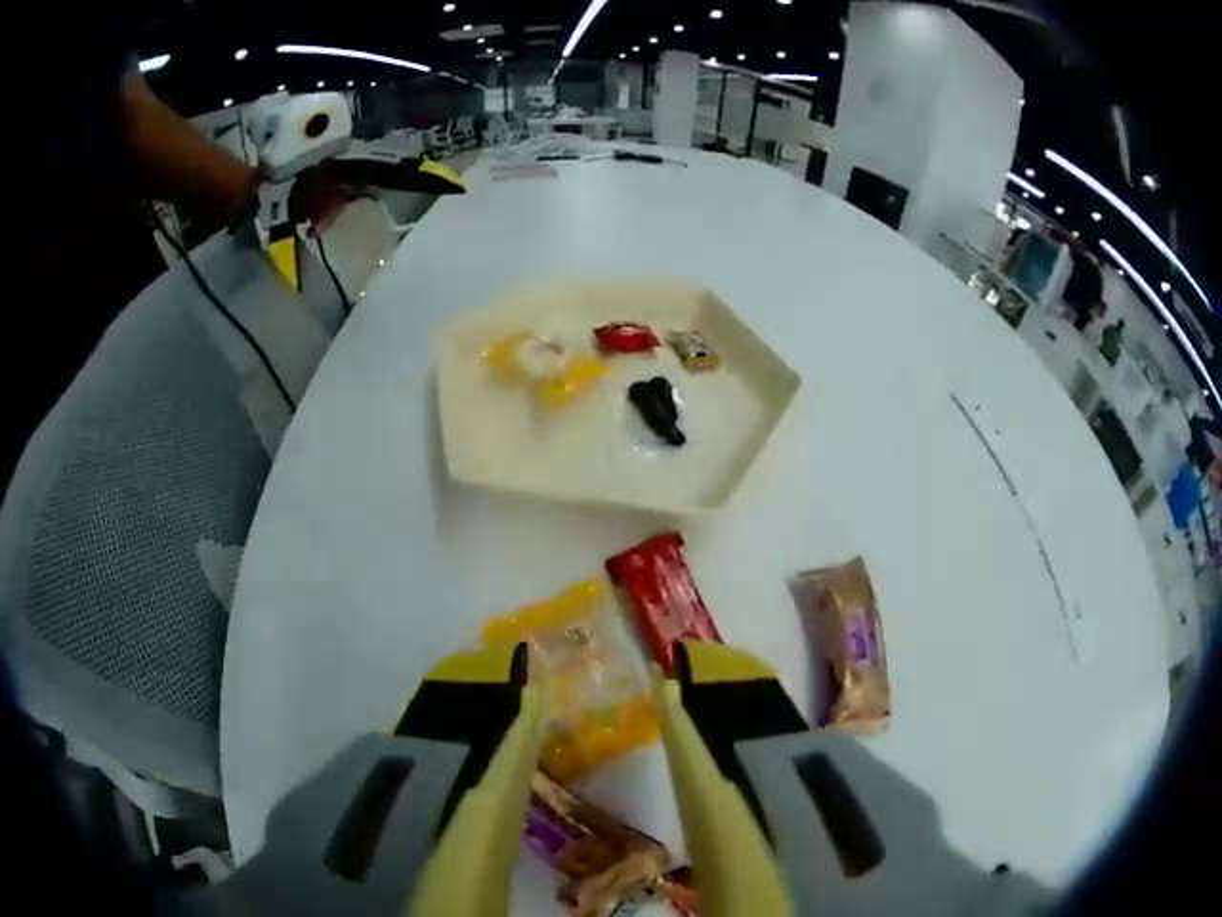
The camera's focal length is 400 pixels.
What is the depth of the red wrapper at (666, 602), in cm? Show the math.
Real size ≈ 2.7 cm
Endpoints: (636, 618), (695, 587)
Size in pixels = sqrt((695 - 636)^2 + (618 - 587)^2) = 67 px
Depth = focal length * real size / size in pixels = 400 * 2.7 / 67 = 16.1 cm
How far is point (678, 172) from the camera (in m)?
0.788
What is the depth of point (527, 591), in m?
0.167
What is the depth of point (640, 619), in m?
0.152
